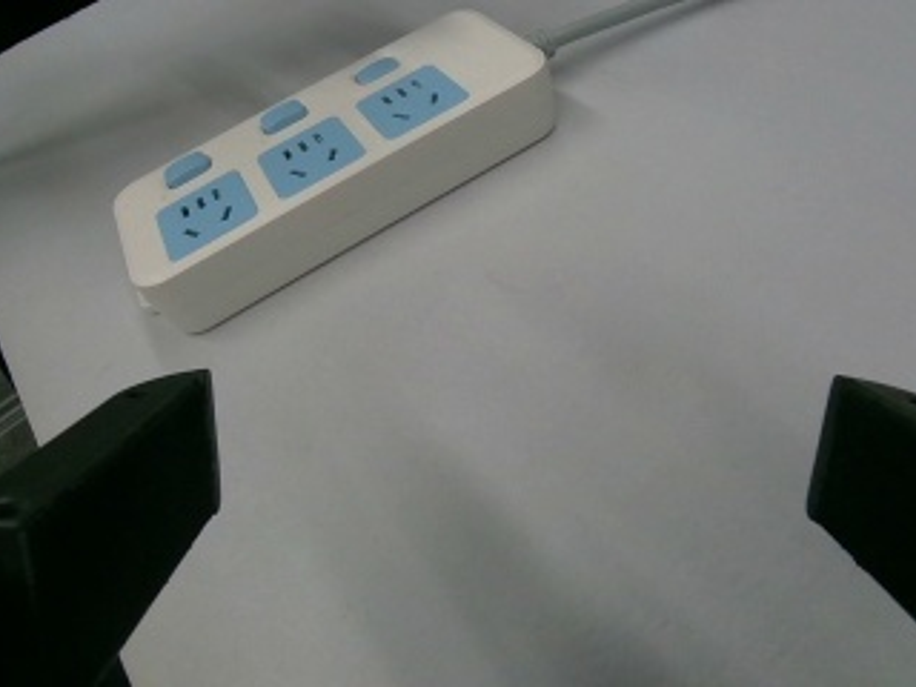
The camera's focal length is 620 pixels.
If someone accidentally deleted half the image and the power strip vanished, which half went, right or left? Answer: left
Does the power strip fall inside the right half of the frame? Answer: no
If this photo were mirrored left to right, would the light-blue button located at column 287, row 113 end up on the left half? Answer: no
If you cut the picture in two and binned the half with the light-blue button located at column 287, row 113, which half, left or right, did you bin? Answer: left
